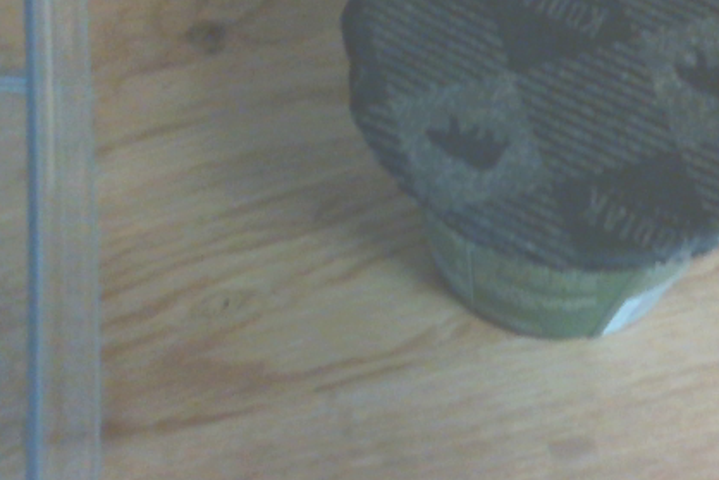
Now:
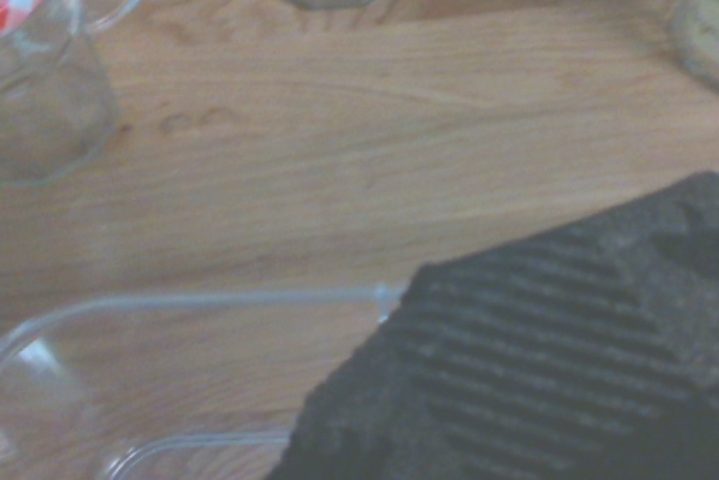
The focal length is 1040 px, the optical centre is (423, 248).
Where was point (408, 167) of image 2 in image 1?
out of view
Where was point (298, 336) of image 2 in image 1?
out of view
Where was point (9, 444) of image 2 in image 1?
out of view
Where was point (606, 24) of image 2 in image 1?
out of view
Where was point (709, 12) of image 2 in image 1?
out of view
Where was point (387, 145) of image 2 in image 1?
out of view
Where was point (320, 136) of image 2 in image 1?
out of view
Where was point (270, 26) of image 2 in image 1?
out of view
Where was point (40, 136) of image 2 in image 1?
out of view
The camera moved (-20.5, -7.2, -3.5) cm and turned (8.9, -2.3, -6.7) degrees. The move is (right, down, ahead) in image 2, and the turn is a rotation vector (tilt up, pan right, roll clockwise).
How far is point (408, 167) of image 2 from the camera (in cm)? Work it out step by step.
Same point in image 1: out of view, so can't triangulate
Depth by eye: about 39.9 cm
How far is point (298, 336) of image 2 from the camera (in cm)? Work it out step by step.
Same point in image 1: out of view, so can't triangulate
Depth by eye: about 36.1 cm
